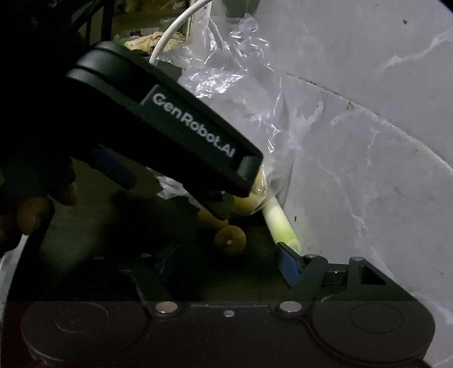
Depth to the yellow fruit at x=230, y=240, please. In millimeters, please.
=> about 167 millimeters
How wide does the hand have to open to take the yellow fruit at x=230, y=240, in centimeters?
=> about 2.6 centimeters
